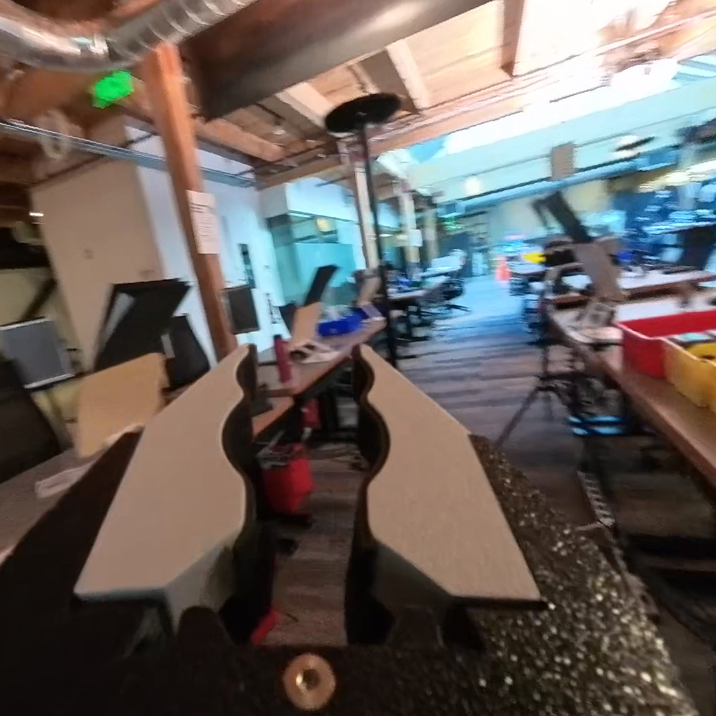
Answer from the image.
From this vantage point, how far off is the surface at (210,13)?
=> Roughly 2.38 meters.
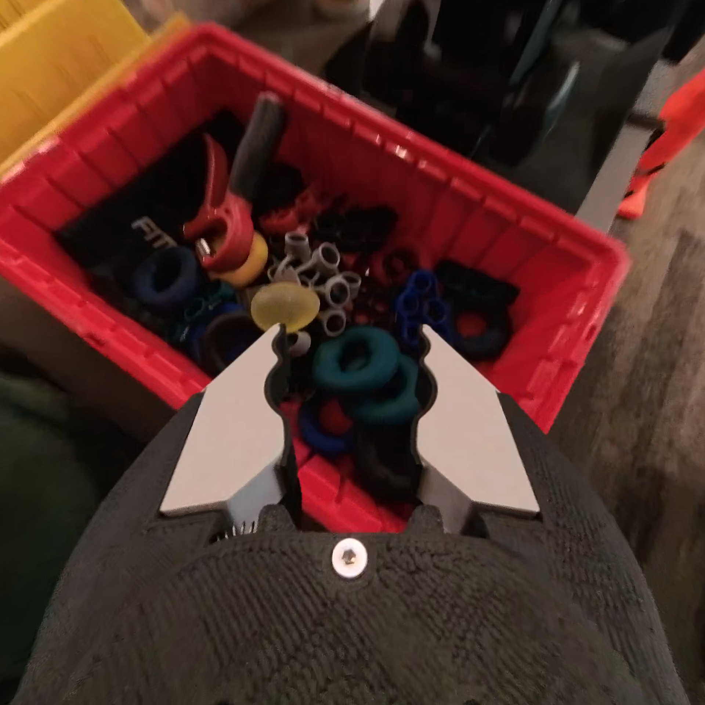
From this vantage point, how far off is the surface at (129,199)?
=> Roughly 0.28 meters.
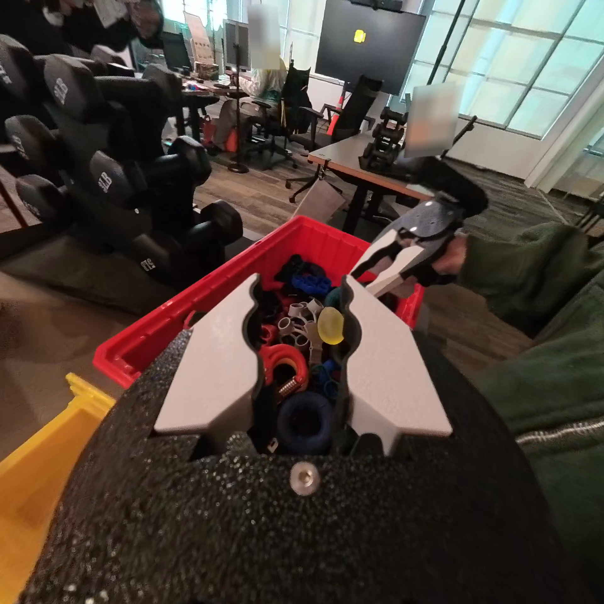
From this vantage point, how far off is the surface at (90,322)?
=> Roughly 0.37 meters.
